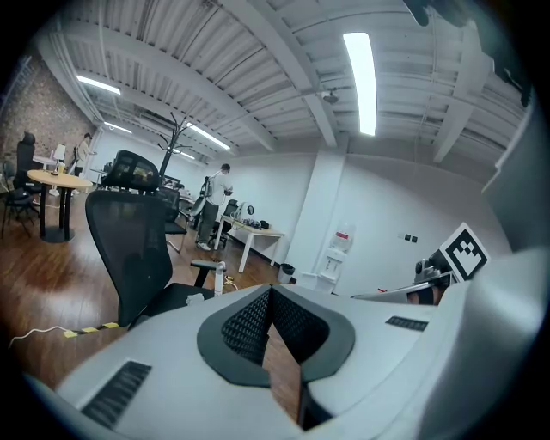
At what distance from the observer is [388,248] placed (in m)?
1.727

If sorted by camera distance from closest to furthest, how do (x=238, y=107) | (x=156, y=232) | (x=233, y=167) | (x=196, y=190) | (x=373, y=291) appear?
(x=156, y=232) → (x=373, y=291) → (x=238, y=107) → (x=233, y=167) → (x=196, y=190)

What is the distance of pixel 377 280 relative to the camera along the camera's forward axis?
5.671 ft

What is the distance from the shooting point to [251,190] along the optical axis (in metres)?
3.638

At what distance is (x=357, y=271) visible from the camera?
1.940 metres

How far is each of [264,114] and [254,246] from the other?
316.1 cm

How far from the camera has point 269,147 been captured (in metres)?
3.238

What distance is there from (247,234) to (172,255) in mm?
2034

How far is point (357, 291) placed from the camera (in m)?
1.865

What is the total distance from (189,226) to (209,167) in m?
3.120

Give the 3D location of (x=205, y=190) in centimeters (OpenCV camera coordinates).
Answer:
(-134.9, -54.6, 239.7)

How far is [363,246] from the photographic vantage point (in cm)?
196.4

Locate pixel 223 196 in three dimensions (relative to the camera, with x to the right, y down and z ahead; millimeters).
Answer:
(-1034, -438, 2550)

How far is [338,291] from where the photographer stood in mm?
2045

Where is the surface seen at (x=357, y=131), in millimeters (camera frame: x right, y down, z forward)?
(1683, -1730, 2069)

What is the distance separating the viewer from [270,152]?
3475 mm

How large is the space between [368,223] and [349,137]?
1831mm

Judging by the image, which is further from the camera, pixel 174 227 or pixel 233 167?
pixel 233 167

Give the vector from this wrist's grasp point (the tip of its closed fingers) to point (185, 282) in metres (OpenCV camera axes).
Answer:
(-1.085, 0.739, 1.204)

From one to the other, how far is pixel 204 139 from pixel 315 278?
18.155 feet

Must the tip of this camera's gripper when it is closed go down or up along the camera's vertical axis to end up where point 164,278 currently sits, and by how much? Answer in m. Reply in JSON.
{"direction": "down", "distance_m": 0.326}

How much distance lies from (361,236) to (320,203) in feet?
3.094

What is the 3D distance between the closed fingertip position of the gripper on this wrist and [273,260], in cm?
292.6

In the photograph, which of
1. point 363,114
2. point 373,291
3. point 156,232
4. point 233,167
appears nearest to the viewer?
point 156,232

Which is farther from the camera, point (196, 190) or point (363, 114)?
point (196, 190)

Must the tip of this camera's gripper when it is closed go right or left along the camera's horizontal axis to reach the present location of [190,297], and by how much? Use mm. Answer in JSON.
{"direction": "left", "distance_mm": 505}

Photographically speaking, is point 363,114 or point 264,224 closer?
point 363,114
